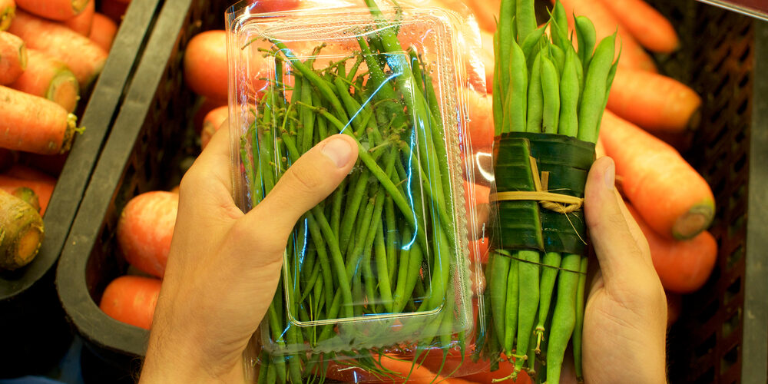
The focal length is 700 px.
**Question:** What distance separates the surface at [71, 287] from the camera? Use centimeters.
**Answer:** It's roughly 48.7cm from the lens.

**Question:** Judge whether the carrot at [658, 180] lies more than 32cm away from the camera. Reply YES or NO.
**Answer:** YES

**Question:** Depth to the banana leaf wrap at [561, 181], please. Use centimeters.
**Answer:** 39.5cm, roughly.

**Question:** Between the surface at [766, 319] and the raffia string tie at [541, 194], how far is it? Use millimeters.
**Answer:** Around 220mm, point to point.

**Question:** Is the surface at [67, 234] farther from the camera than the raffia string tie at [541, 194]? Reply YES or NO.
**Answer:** YES

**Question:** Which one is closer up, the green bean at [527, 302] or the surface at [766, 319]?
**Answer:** The closer one is the green bean at [527, 302].

